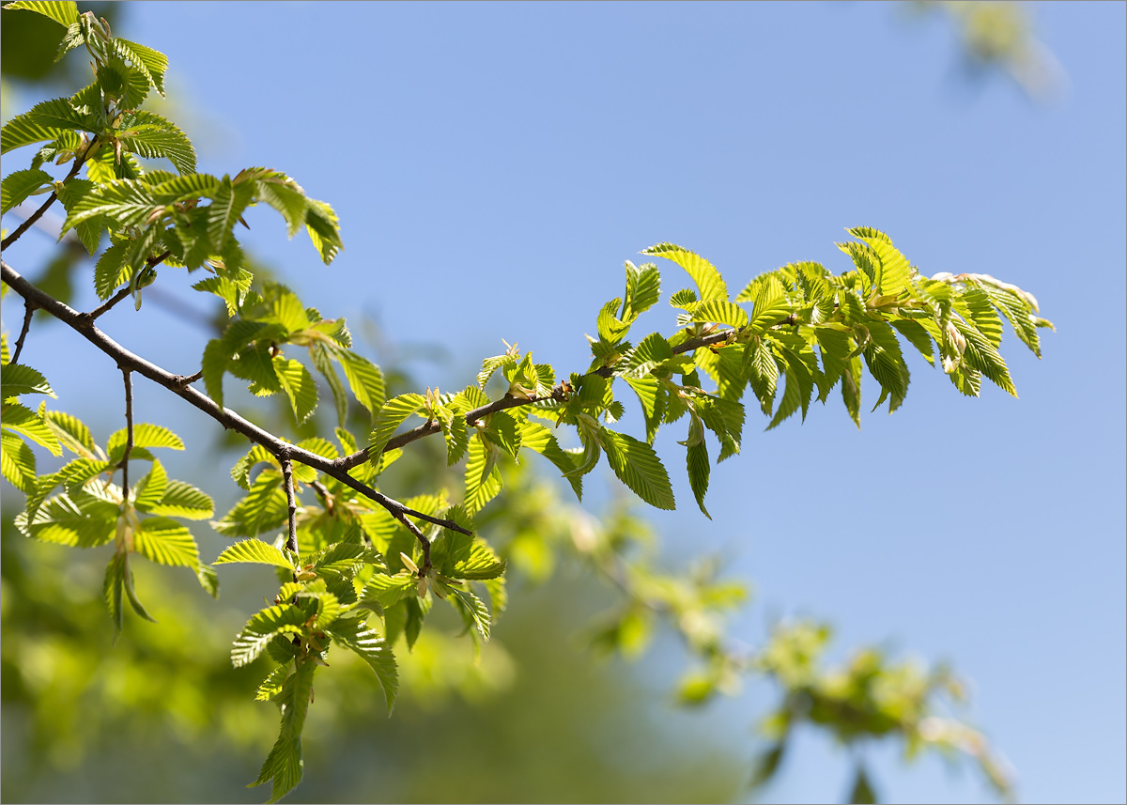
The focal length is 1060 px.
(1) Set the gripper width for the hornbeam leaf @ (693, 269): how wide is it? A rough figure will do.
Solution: 2 cm.
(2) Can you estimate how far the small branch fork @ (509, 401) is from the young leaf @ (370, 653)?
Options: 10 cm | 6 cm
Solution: 10 cm
